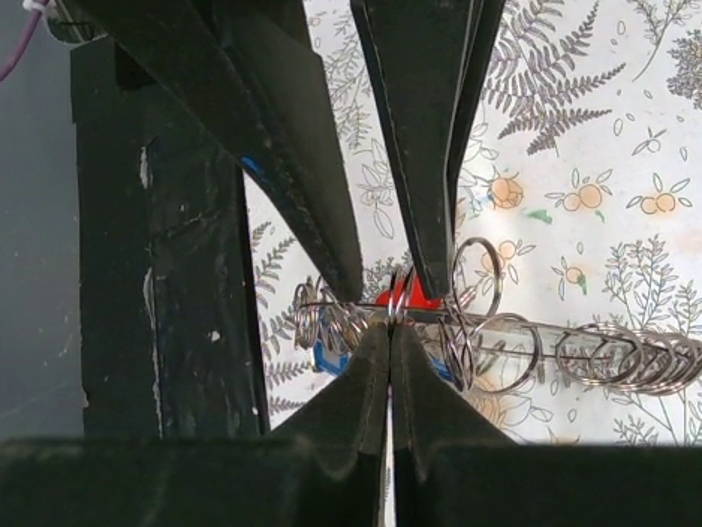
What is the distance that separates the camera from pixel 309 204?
123 mm

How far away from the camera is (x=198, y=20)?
0.092 meters

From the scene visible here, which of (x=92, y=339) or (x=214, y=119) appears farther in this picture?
(x=92, y=339)

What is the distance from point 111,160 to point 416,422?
0.390m

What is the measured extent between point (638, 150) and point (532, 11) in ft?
0.348

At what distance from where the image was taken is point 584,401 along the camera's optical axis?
0.276 metres

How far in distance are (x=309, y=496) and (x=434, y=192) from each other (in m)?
0.088

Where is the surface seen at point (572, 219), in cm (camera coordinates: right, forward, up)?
(11.5, 29.8, 2.3)

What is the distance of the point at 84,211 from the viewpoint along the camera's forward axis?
0.415m

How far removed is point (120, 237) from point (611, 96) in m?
0.315

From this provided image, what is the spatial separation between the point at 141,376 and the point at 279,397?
0.094m

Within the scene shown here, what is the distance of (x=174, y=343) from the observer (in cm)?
36.5

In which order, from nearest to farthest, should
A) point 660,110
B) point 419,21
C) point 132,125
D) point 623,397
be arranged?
point 419,21 < point 623,397 < point 660,110 < point 132,125

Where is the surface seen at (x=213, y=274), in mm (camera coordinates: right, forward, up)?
(-84, 368, -7)

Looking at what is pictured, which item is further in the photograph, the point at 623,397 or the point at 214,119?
the point at 623,397

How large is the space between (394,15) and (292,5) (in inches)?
1.69

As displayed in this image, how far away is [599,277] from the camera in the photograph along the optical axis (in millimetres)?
287

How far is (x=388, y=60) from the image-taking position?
9.6cm

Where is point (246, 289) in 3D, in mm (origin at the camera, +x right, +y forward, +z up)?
(-62, 359, -16)

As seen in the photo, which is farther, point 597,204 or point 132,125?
point 132,125

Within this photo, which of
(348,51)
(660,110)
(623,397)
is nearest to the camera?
(623,397)

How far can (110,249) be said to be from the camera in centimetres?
39.9

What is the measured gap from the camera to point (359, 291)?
0.469 feet
